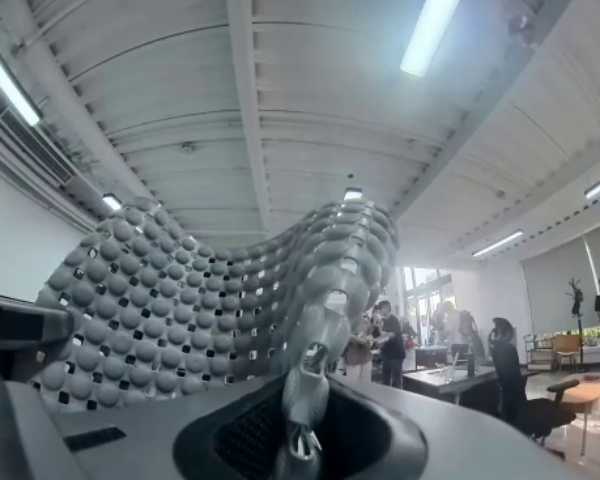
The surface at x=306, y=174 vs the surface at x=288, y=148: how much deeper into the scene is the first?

0.32 m

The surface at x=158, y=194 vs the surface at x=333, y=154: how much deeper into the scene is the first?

0.48 m

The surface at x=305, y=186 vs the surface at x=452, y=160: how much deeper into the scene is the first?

0.81 m

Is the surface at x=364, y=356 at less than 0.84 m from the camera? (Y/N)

N

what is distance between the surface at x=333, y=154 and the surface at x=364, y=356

2.32 m

